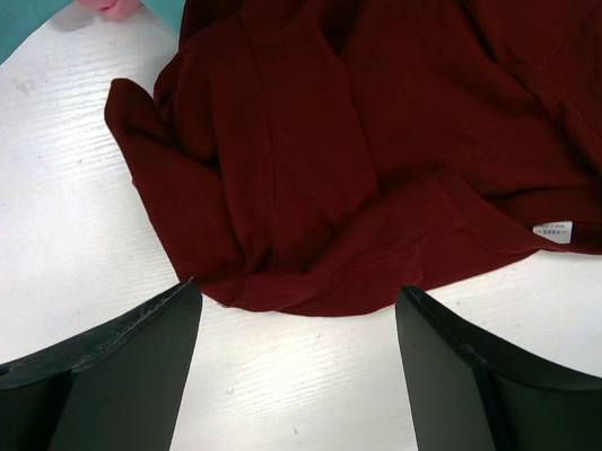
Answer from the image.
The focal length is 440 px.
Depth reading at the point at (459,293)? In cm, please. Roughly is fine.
32 cm
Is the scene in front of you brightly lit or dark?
It is brightly lit.
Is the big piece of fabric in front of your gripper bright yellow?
No, it is dark red.
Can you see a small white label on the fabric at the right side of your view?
Yes, there is one.
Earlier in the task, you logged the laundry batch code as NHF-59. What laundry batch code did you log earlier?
NHF-59
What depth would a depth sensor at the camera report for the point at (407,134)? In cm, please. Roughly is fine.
28 cm
